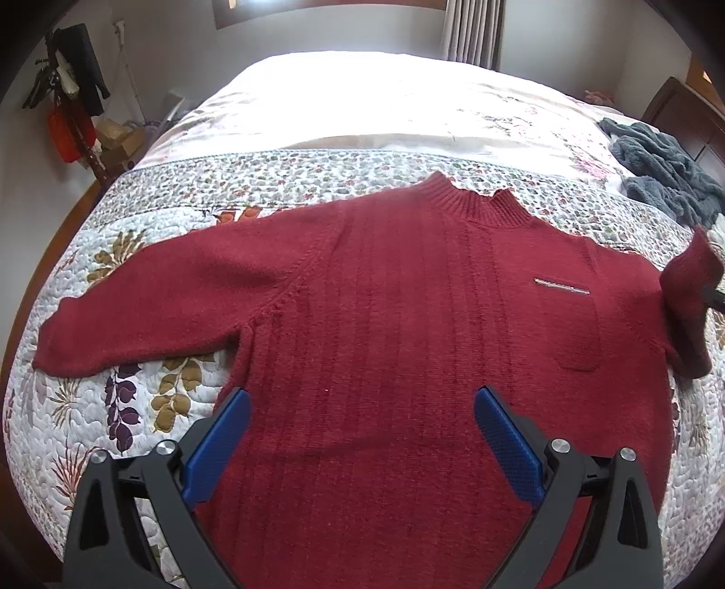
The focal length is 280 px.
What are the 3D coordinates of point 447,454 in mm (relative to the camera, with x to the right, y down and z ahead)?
(59, 102, 169)

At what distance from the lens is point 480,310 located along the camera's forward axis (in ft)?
0.756

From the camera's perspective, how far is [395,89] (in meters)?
0.559

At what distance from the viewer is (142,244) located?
0.270m

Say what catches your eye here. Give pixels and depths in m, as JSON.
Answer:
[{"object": "red sweater", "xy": [399, 317], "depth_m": 0.226}, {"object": "bed", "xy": [362, 100], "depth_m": 0.511}]

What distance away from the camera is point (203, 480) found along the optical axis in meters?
0.063

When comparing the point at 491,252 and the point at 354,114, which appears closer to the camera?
the point at 491,252

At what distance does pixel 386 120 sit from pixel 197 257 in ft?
1.397

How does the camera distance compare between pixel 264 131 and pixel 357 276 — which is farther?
pixel 264 131

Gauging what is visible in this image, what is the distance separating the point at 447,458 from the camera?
0.168 meters

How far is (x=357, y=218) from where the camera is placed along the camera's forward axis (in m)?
0.291

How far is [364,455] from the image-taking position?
16.9 cm

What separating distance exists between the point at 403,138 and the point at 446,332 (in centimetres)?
35.2

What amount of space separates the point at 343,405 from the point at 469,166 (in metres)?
0.388

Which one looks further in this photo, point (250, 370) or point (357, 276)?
point (357, 276)

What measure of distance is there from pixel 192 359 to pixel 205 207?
0.219 metres

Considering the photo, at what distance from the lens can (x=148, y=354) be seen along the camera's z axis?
0.639 ft

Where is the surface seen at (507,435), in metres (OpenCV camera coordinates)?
(0.051, 0.044, 0.080)
